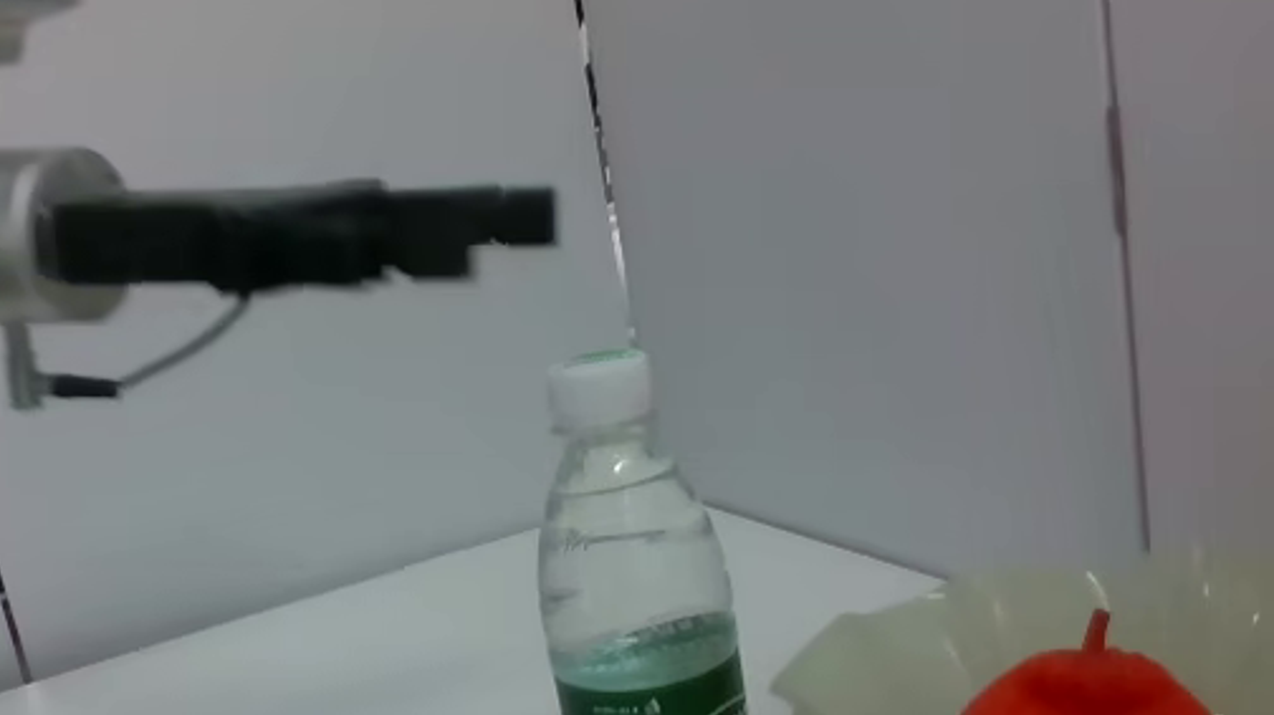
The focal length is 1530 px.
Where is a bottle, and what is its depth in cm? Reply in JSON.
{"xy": [635, 597], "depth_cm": 45.9}
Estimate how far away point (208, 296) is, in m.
0.857
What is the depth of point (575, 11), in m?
0.906
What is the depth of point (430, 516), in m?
0.939
